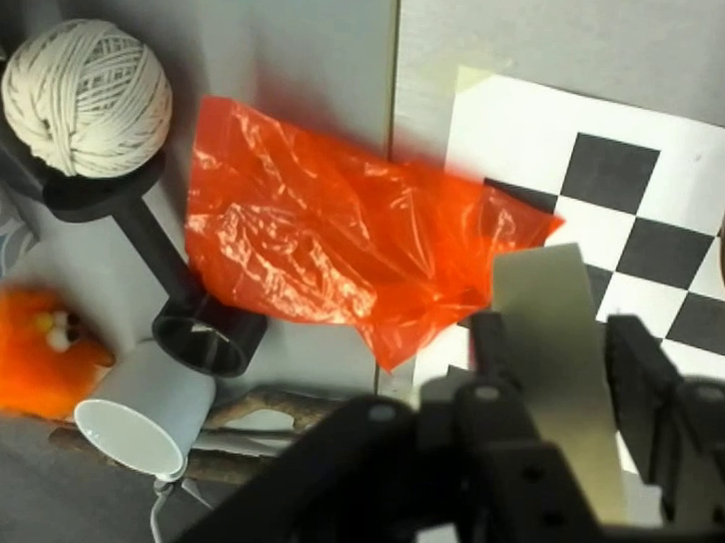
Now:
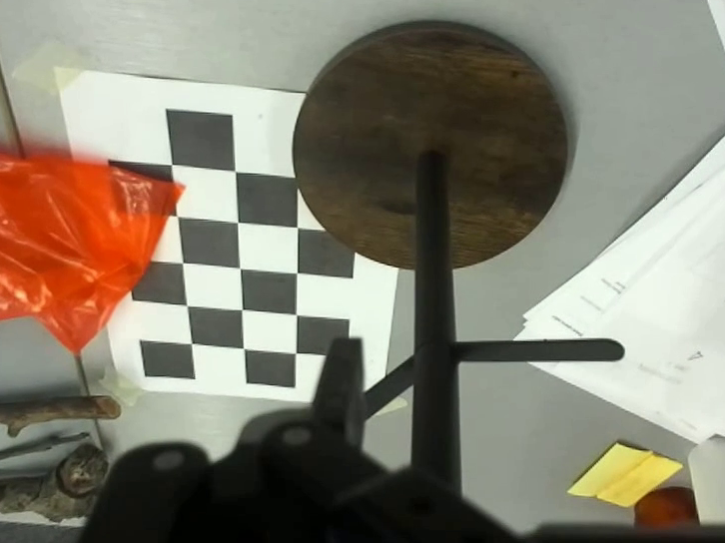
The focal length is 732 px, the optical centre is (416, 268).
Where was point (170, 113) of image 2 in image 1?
[581, 137]
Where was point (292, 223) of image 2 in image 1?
[683, 284]
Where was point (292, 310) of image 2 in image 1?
hidden
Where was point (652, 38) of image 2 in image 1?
out of view
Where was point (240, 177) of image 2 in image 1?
[639, 222]
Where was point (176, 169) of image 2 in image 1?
[562, 200]
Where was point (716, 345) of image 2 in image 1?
out of view
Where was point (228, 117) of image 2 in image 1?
[654, 152]
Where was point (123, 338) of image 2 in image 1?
[433, 360]
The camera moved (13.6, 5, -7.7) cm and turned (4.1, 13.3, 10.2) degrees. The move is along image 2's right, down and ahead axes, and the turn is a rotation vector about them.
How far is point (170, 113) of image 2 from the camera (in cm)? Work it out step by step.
Match in image 1: (581, 137)
Lens distortion: small
Corrected for the turn = (581, 137) rotated by (-4.1, -13.3, -10.2) degrees = (388, 181)
Disparity in x = 388 - 170 = 218 px
Pixels from centre = 388 - 416 = -28 px
Depth = (focal length × move right - pixels from centre × move ahead) / disparity = (732 × 13.6 - (-28) × (-7.7)) / 218 = (9955.2 - 215.6) / 218 = 9739.6 / 218 = 44.7 cm
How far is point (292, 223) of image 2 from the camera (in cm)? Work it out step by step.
Match in image 1: (683, 284)
Lens distortion: small
Corrected for the turn = (683, 284) rotated by (-4.1, -13.3, -10.2) degrees = (507, 304)
Disparity in x = 507 - 292 = 215 px
Pixels from centre = 507 - 416 = 91 px
Depth = (focal length × move right - pixels from centre × move ahead) / disparity = (732 × 13.6 - 91 × (-7.7)) / 215 = (9955.2 - (-700.7)) / 215 = 10655.9 / 215 = 49.6 cm
